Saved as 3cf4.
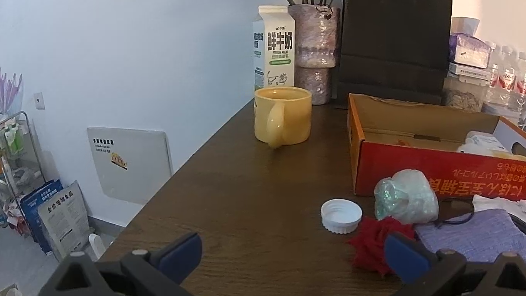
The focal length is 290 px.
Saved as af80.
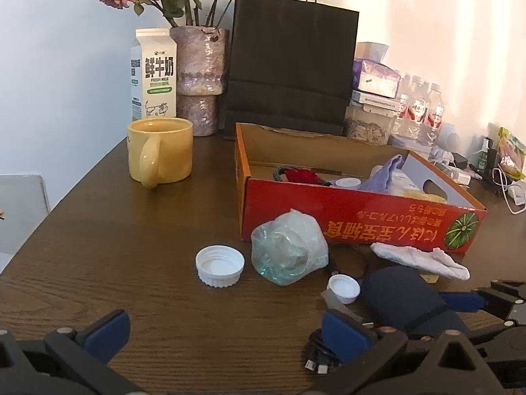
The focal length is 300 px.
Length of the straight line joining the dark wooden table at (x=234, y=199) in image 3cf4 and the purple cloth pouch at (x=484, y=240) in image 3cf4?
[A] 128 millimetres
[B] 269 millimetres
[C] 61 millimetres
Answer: B
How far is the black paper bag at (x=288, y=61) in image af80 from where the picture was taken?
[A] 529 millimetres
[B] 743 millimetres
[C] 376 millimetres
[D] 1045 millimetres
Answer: A
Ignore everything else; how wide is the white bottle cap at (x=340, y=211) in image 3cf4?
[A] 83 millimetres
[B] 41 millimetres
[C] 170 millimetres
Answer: B
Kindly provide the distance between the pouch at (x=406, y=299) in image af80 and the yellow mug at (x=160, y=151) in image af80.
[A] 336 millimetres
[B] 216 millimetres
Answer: A
